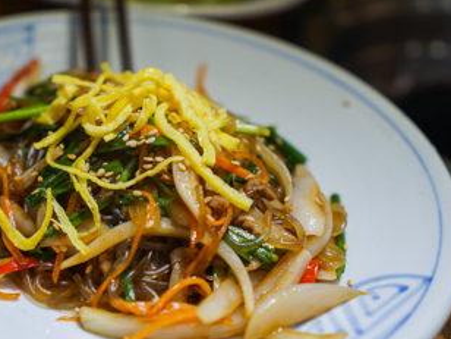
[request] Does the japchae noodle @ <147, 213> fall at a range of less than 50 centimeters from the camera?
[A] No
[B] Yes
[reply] [B] Yes
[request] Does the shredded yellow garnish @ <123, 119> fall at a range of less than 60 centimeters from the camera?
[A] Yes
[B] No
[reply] [A] Yes
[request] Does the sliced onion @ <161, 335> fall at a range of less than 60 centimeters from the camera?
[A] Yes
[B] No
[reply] [A] Yes
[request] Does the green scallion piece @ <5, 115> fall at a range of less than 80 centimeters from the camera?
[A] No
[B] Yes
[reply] [B] Yes
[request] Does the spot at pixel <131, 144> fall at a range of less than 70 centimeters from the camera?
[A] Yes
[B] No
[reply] [A] Yes
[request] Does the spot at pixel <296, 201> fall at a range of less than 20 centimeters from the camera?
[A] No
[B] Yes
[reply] [A] No
